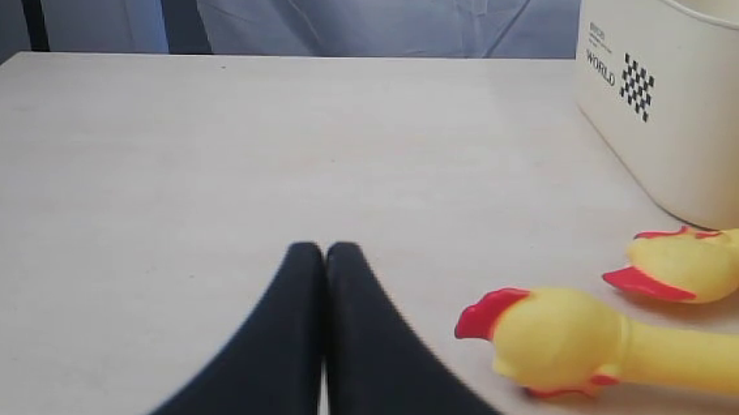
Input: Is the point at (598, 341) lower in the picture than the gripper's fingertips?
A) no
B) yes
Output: B) yes
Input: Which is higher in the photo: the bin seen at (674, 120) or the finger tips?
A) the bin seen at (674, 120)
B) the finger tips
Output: A) the bin seen at (674, 120)
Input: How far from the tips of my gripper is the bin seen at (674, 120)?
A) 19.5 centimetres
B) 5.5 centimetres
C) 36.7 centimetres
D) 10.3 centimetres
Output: C) 36.7 centimetres
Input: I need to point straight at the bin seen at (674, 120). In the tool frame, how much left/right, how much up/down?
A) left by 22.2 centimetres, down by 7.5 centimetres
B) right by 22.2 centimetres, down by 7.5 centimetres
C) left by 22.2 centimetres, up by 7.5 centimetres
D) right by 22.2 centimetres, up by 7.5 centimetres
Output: B) right by 22.2 centimetres, down by 7.5 centimetres
